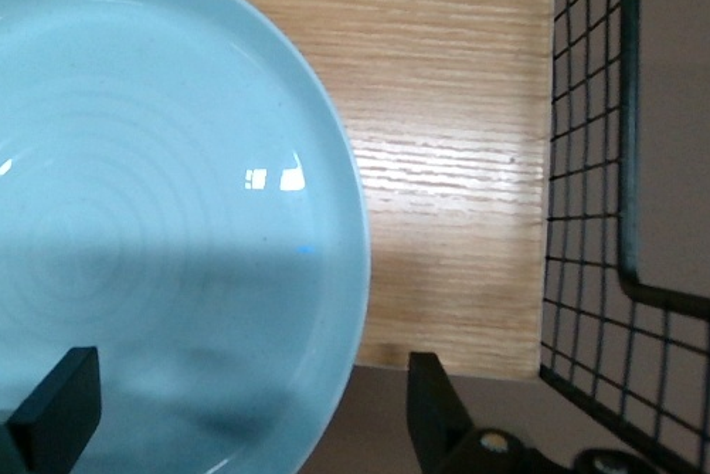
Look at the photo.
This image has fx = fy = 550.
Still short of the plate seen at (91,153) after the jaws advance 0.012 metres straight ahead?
Yes
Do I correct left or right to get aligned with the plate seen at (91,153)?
Left
